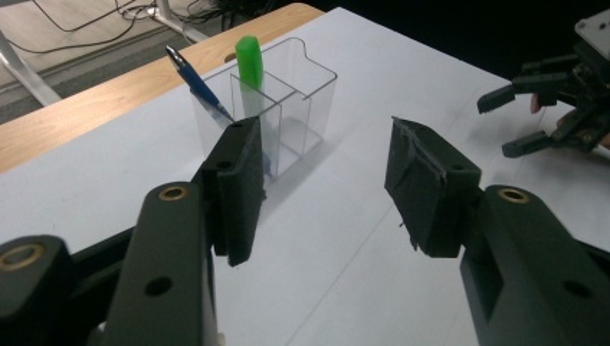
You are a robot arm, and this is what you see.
Tell me how far into the scene the holder at pixel 288,108 sits, measured from the camera. Use mm.

around 255 mm

Determine whether point 423,193 or point 330,150 is closer to the camera.

point 423,193

What's the straight distance from point 423,193 over to the holder at pixel 288,108? Use mm.

around 180 mm

If I'm looking through this camera, how far away is point 420,62? Use mm.

around 505 mm

How far away from the viewer does point 498,191 sit? Use mm.

around 78 mm

What distance separates point 366,49 from the camera? Use mm.

around 512 mm

Please tell me the depth of point 554,32 as seen from the camera. Use mm.

around 911 mm

